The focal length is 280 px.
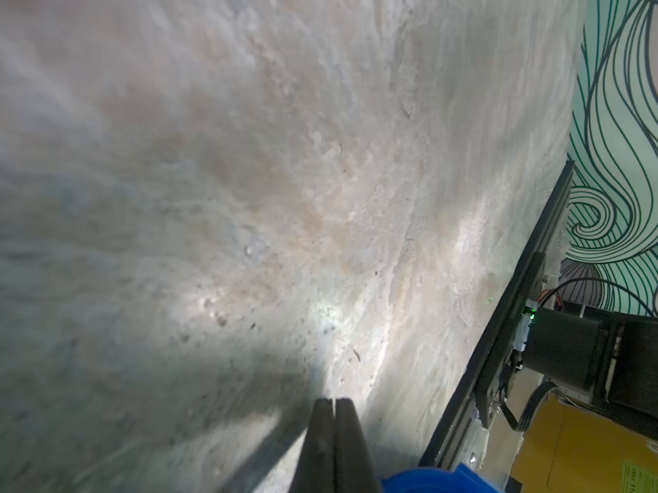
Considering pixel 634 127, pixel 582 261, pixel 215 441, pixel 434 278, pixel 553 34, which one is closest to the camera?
pixel 215 441

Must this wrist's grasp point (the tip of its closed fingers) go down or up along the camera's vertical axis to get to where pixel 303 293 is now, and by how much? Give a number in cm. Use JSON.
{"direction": "up", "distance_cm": 3.9}

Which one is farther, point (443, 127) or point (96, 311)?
point (443, 127)

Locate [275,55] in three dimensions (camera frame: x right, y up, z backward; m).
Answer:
(-0.013, 0.043, -0.067)

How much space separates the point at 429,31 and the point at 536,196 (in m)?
0.267

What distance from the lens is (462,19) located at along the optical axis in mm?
124

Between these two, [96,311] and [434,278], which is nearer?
[96,311]

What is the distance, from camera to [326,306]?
9.3 cm

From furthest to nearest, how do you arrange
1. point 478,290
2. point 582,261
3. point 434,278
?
point 582,261, point 478,290, point 434,278

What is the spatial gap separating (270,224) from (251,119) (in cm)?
2.4

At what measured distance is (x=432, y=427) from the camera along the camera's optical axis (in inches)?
7.39

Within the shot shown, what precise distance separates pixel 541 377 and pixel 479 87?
308mm

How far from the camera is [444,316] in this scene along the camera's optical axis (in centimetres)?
17.0

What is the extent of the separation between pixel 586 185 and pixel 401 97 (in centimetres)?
51.7

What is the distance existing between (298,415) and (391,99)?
0.107m

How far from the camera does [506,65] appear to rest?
0.170m

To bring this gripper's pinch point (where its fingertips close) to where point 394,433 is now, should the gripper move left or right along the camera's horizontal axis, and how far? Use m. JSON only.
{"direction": "right", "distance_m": 0.035}

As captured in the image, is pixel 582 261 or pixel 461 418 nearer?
pixel 461 418

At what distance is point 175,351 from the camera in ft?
0.201

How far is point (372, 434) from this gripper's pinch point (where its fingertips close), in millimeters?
51

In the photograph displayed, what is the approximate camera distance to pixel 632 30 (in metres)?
0.338

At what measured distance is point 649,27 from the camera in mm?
329

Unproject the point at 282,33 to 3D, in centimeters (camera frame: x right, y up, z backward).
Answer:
(-1.1, 4.8, -6.7)

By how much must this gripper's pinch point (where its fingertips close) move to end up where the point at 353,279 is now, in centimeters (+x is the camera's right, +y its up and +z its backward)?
(0.8, 4.1, -0.6)

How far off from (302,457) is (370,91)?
0.332ft

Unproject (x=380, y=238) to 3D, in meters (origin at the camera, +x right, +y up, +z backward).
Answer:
(0.020, 0.003, -0.108)

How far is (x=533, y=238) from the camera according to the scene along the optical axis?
31.9cm
